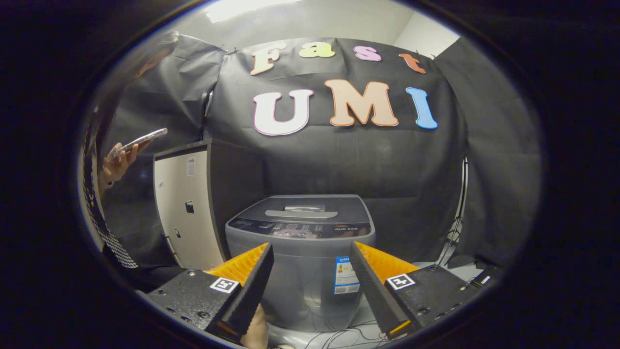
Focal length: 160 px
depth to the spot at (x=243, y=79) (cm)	41.0
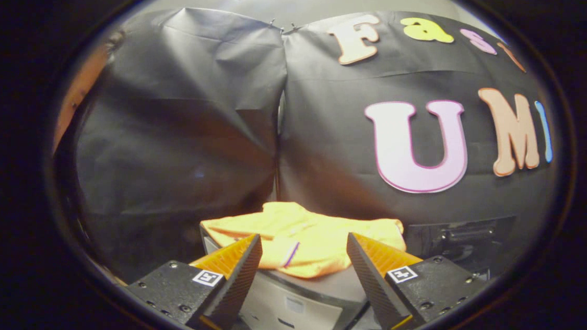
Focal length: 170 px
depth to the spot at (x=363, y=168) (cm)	49.1
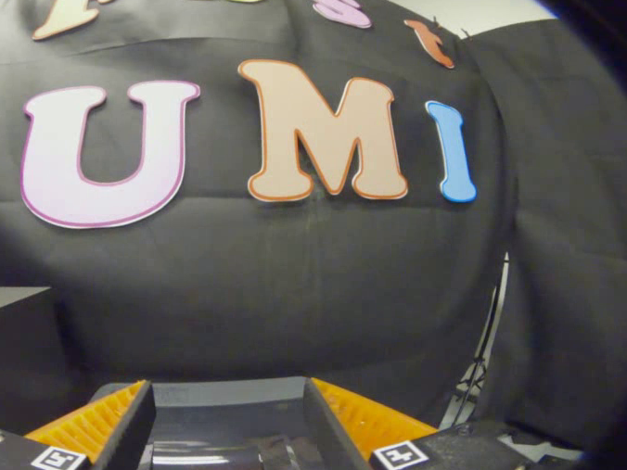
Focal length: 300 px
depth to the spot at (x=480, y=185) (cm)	43.8
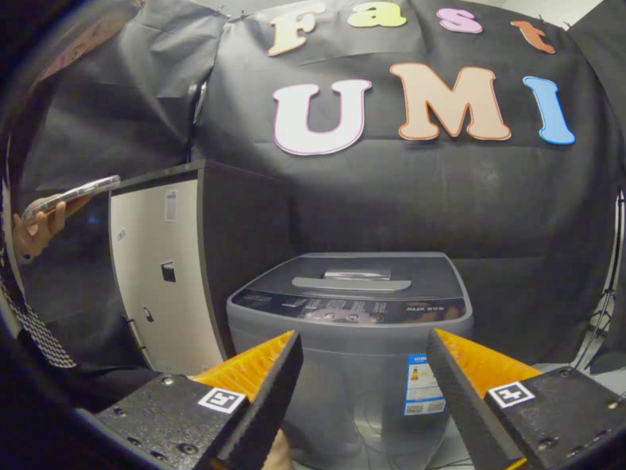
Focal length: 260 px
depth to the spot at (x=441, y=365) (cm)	10.4
